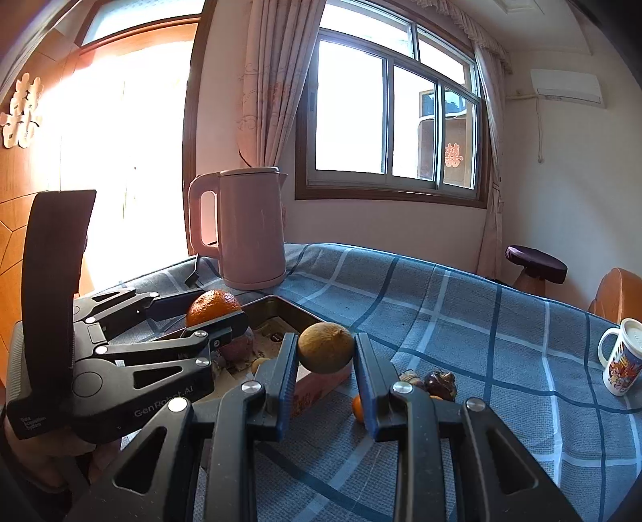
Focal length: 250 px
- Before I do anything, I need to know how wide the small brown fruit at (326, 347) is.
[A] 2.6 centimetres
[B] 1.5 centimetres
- A
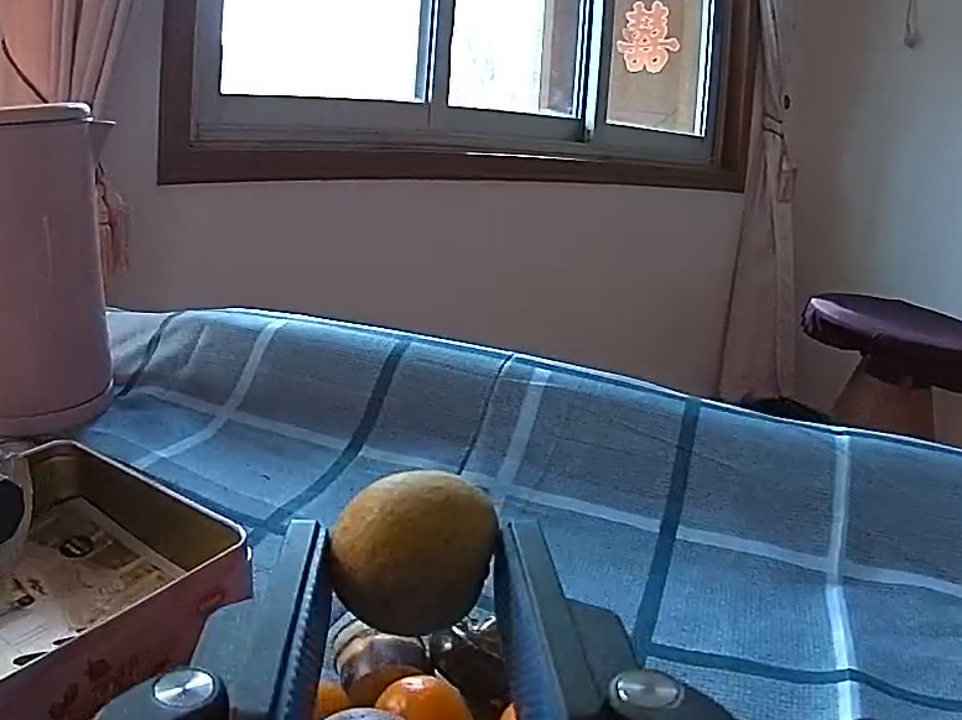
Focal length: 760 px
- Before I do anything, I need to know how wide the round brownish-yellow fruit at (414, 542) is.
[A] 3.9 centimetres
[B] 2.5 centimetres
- B
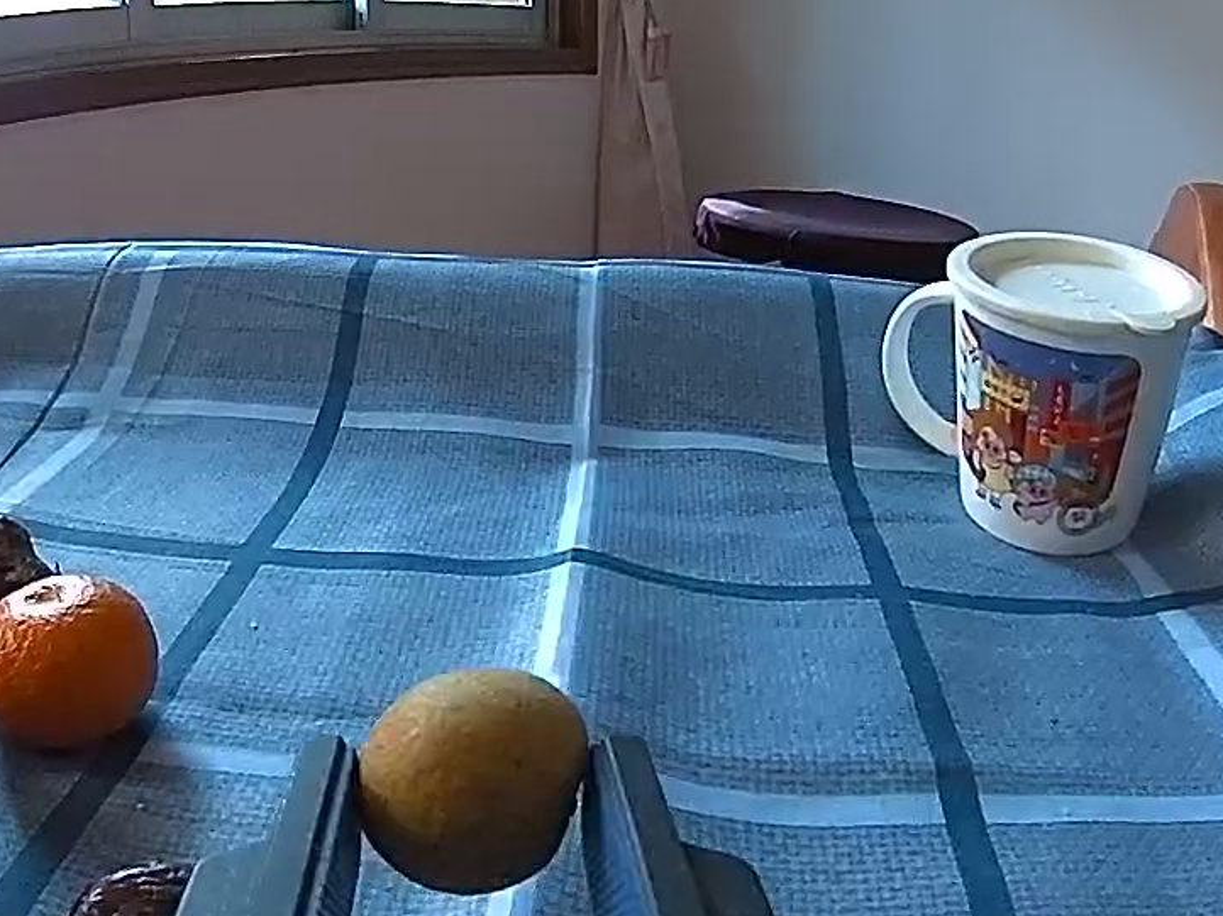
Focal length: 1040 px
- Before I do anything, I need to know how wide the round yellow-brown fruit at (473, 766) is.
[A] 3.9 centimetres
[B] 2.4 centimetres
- B
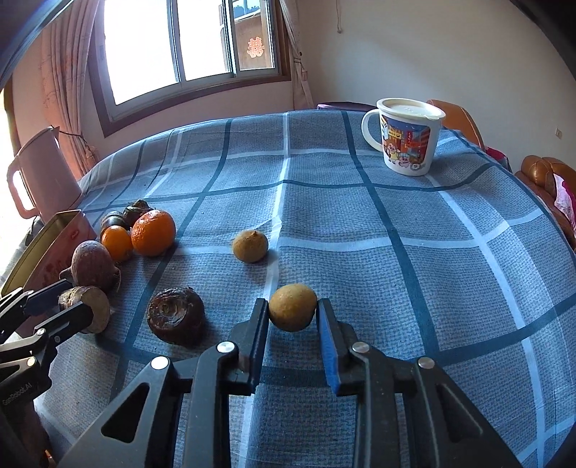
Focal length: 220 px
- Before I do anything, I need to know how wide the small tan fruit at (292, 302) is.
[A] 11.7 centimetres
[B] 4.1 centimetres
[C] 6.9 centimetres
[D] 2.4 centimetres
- D
